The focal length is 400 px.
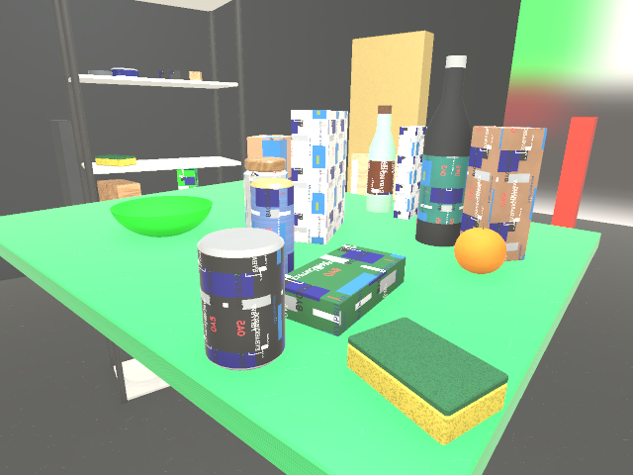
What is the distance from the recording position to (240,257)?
0.314 meters

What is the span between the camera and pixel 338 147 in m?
0.716

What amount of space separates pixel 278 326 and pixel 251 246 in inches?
3.06

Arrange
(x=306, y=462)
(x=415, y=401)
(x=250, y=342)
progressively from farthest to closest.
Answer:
(x=250, y=342)
(x=415, y=401)
(x=306, y=462)

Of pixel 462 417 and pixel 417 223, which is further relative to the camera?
pixel 417 223

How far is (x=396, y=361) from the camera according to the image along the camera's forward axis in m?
0.313

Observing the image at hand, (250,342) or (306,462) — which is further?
(250,342)

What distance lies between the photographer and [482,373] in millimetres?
300

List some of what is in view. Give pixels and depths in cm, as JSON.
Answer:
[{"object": "box", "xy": [341, 287], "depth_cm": 42.9}, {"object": "sponge", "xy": [427, 377], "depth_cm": 29.5}, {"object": "bottle", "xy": [381, 165], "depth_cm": 88.2}]

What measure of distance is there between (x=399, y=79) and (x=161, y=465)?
2.344 metres

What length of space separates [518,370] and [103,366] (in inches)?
69.88

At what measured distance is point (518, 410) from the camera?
1482 millimetres

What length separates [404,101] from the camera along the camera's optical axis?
2.537 m

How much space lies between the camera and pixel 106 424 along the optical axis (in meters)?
1.389

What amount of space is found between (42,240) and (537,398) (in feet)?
5.527

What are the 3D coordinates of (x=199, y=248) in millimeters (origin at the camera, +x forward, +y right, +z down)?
(330, -96, 9)

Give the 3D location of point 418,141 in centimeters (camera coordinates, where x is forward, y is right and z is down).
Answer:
(82.5, 21.0, -19.7)

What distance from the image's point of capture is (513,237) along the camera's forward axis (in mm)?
608
